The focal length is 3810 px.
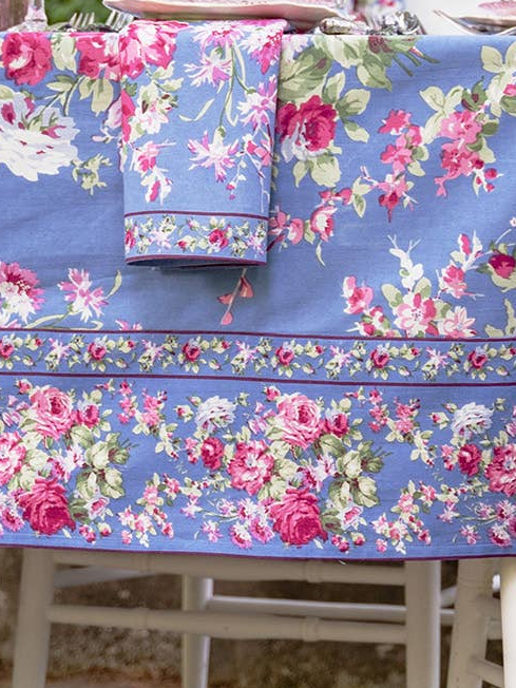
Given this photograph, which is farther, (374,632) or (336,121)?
(374,632)

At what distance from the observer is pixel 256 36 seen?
11.5 ft

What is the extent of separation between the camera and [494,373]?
357cm

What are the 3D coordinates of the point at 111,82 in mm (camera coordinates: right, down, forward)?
(-139, -247, 3607)

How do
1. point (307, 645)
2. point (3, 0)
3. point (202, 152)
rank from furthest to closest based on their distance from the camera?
1. point (307, 645)
2. point (3, 0)
3. point (202, 152)

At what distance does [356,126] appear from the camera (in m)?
3.54

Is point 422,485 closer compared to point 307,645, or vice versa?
point 422,485

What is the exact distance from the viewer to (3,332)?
145 inches

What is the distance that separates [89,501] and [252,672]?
2514 mm

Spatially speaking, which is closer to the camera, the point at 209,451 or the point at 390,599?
the point at 209,451

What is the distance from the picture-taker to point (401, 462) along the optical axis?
11.7 ft

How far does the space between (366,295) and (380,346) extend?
5 centimetres

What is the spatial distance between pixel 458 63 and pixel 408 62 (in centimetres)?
5

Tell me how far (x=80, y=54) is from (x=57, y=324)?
0.86 ft

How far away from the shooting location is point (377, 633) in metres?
4.59

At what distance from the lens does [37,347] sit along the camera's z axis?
3676 mm

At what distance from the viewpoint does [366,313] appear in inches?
140

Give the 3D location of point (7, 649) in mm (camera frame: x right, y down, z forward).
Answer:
(-420, 513, 6407)

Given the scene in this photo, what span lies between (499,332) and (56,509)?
1.55ft

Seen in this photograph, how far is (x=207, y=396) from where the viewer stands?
3615 millimetres

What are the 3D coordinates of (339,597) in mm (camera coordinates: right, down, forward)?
(138, 431, 6469)

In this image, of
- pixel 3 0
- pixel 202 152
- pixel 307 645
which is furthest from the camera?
pixel 307 645

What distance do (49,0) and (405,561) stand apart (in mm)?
3577
